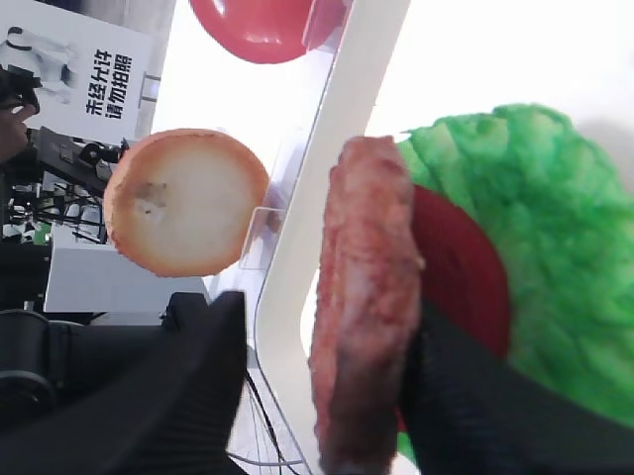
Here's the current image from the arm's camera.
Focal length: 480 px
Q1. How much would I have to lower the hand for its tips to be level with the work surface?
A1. 70 millimetres.

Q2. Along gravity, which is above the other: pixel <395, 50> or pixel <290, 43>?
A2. Pixel <290, 43>.

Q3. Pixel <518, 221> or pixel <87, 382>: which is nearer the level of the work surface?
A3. Pixel <518, 221>.

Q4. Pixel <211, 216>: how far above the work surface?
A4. 41 millimetres.

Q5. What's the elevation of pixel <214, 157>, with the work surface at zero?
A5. 47 millimetres.

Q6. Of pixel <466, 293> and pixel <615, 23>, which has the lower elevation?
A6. Pixel <615, 23>.

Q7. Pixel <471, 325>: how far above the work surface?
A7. 27 millimetres.

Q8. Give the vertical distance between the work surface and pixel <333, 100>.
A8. 19 millimetres.

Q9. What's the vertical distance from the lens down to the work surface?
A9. 136 millimetres.

